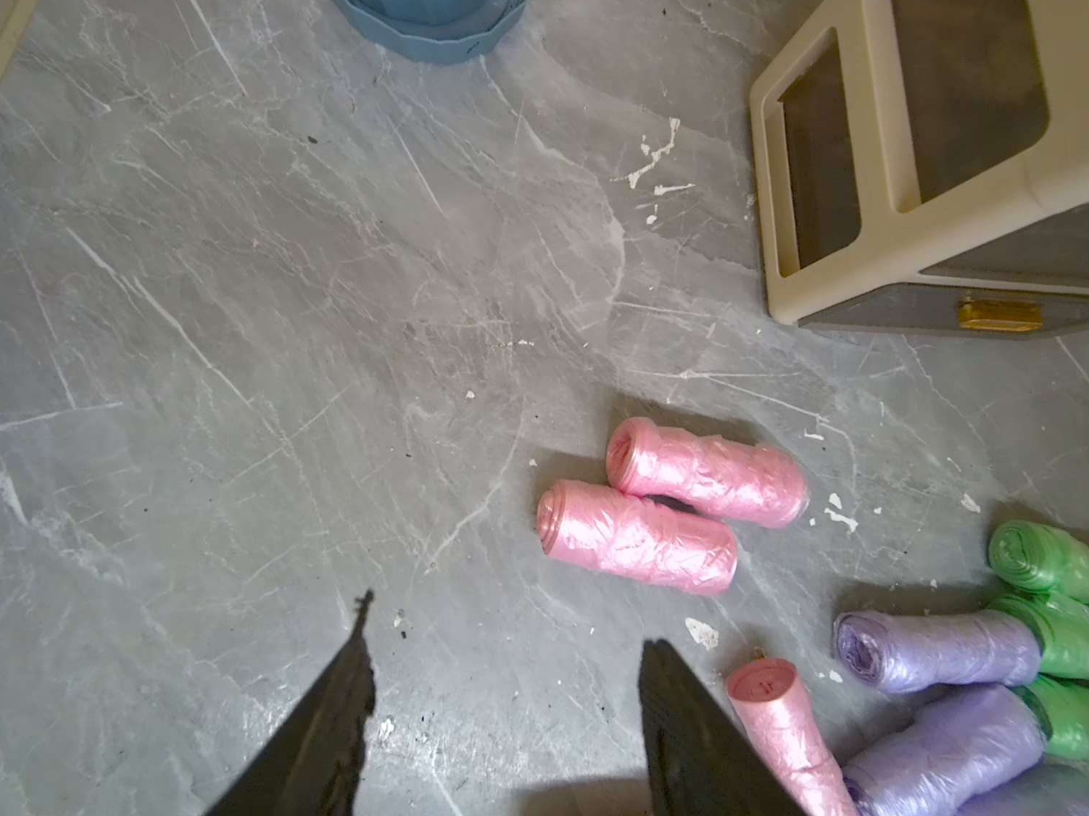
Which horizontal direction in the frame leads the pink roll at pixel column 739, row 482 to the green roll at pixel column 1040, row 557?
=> right
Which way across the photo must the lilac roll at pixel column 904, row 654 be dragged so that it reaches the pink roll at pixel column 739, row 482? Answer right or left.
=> left
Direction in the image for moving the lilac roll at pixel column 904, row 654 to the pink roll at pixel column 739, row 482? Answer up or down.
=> up
